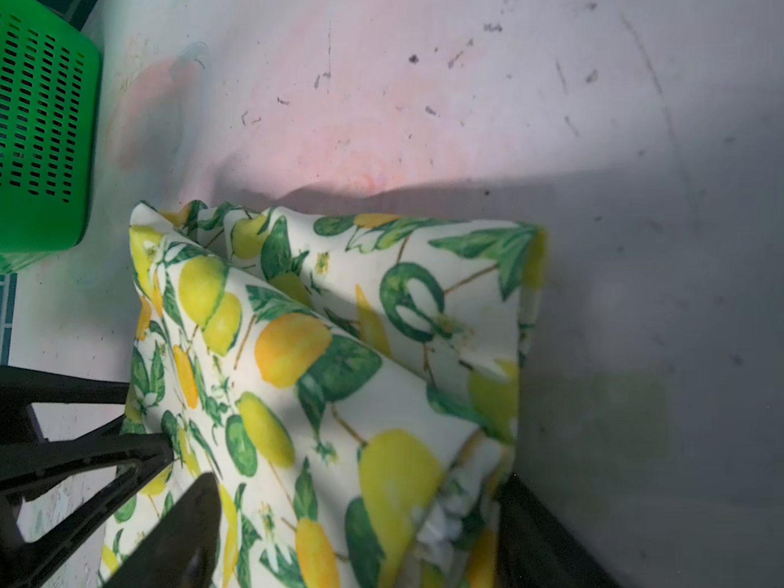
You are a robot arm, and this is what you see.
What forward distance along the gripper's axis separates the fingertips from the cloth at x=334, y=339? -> 1.1 cm
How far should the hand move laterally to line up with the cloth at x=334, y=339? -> 0.3 cm left
